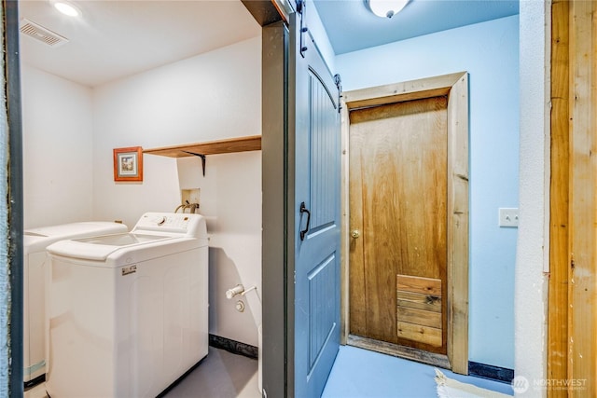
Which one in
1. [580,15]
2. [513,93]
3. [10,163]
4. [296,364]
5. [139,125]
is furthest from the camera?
[139,125]

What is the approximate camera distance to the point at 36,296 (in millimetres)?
1462

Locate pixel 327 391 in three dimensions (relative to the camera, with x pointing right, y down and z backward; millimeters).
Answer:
(180, 1177, -1471)

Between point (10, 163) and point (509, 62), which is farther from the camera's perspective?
point (509, 62)

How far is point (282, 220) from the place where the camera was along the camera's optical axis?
3.41ft

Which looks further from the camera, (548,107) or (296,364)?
(296,364)

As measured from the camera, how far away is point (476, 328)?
1601mm

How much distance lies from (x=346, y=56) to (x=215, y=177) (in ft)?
4.65

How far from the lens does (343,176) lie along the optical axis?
6.38 feet

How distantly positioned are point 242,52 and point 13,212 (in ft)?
5.93

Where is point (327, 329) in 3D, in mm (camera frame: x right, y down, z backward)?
(192, 854, -1570)

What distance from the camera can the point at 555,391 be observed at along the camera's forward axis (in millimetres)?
668

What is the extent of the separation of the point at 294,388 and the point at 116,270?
0.99m

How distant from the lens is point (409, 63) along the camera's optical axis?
1.75 metres

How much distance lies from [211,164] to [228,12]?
1.01 m

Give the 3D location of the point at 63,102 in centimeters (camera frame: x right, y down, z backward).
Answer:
(-210, -86, -215)

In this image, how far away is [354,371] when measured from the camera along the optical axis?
1639 millimetres

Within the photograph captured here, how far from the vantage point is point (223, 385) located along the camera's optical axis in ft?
4.99

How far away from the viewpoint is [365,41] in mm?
1764

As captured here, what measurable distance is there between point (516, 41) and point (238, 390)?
2.79 meters

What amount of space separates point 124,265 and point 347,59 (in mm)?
2044

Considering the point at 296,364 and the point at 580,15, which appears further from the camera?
the point at 296,364

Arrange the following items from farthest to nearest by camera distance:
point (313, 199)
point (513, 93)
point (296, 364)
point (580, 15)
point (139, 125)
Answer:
point (139, 125)
point (513, 93)
point (313, 199)
point (296, 364)
point (580, 15)
